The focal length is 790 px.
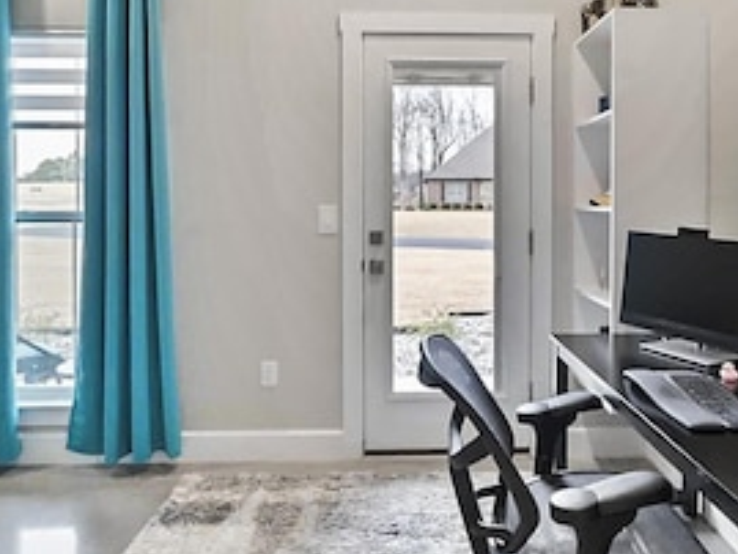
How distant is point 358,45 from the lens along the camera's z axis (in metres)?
3.67

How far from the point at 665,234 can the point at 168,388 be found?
7.45 feet

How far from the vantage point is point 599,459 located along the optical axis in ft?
11.9

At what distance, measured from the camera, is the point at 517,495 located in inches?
62.2

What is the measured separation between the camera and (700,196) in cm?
299

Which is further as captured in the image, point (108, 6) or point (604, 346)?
point (108, 6)

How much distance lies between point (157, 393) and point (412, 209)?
4.73 ft

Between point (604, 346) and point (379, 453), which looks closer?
point (604, 346)

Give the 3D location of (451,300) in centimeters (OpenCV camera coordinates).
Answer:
(41, 11, 378)

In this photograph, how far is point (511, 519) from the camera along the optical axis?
5.87 feet

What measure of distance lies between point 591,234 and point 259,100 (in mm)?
1688

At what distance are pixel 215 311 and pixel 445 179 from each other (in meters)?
1.25

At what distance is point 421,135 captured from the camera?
12.2 ft

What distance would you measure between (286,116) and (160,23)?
2.29 feet

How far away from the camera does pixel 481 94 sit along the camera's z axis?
3.69 meters

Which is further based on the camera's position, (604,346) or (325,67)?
(325,67)

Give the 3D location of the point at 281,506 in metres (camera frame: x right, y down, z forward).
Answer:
(-0.33, 0.91, 3.23)

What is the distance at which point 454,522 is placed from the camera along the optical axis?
2999 millimetres

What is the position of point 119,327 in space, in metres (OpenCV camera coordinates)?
(-1.10, 0.22, 3.67)

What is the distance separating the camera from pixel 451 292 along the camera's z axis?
12.4 ft

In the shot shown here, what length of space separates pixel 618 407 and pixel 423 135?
6.30ft
